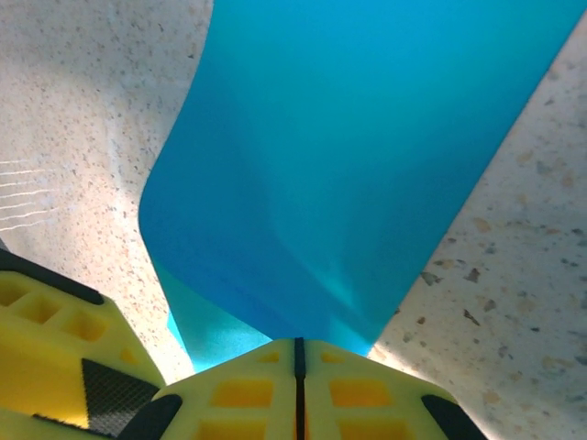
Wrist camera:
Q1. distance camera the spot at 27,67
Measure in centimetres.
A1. 25.3 cm

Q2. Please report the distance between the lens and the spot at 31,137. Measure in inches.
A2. 11.4 in

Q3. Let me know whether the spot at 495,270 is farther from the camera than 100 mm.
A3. no

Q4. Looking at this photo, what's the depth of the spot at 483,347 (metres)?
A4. 0.079 m

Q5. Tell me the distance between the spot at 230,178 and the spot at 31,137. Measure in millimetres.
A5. 258 mm

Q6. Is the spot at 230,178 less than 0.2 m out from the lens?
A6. yes

